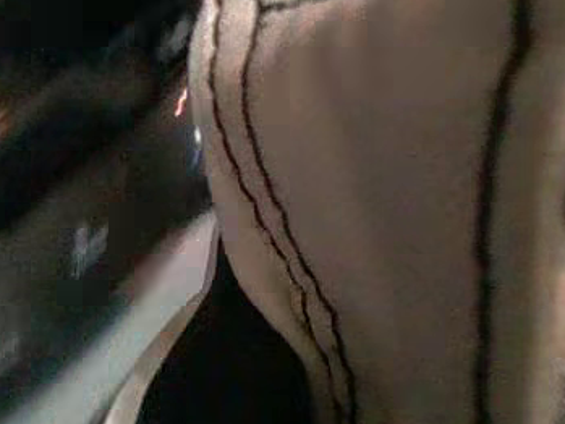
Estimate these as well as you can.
The camera's distance to pixel 211,50 comes out to 0.067 m.
The z-distance from the camera to pixel 227,38 is 0.065 m.
Relative to the camera, pixel 345,290 sits at a depth of 0.061 m.
In camera coordinates, pixel 319,243 has a depth of 0.062 m.
Pixel 224,104 is at a depth of 0.066 m.
From the look of it, pixel 282,222 is 0.064 m from the camera.
From where the picture was taken, pixel 285,298 is about 0.065 m away.
